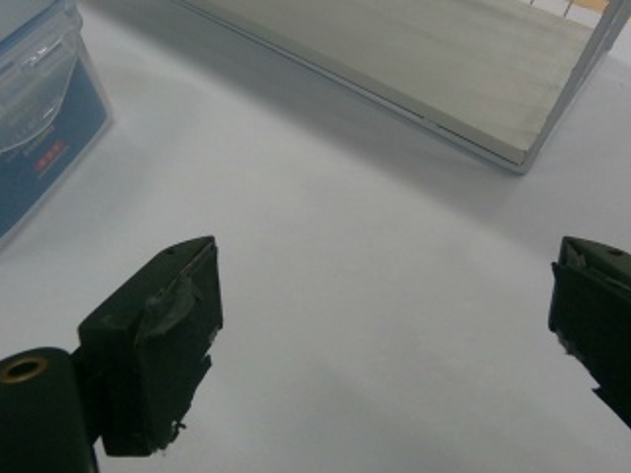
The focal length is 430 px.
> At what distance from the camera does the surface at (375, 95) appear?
10.2 in
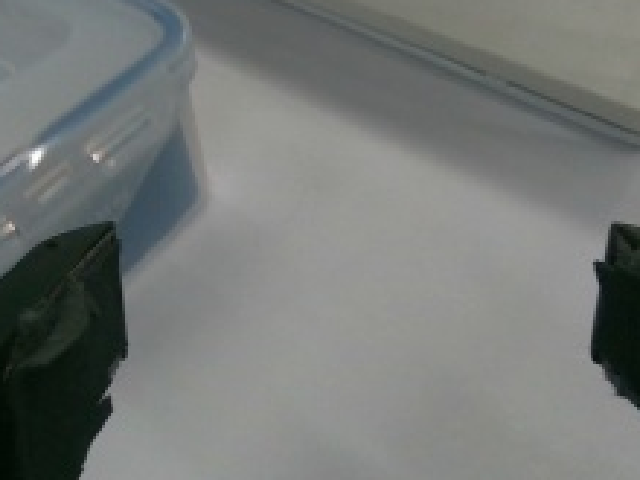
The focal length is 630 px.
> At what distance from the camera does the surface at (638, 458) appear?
6.6 in
